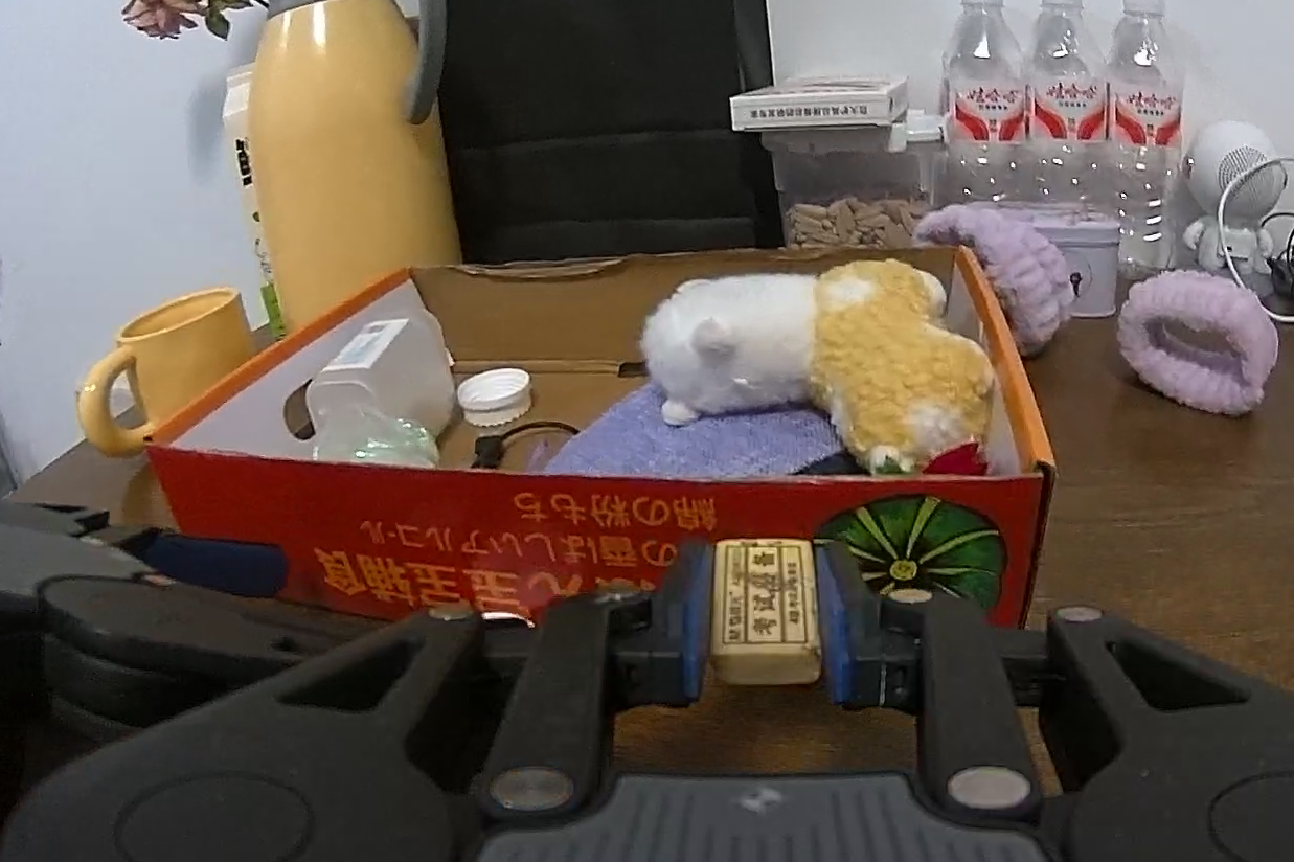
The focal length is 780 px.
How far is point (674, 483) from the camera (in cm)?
20.3
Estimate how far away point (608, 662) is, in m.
0.081
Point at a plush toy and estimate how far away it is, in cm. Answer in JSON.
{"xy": [858, 341], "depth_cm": 27.9}
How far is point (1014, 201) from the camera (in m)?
0.553
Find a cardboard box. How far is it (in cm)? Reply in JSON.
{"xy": [376, 539], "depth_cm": 23.1}
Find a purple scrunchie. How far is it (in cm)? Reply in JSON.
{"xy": [1219, 379], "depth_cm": 35.4}
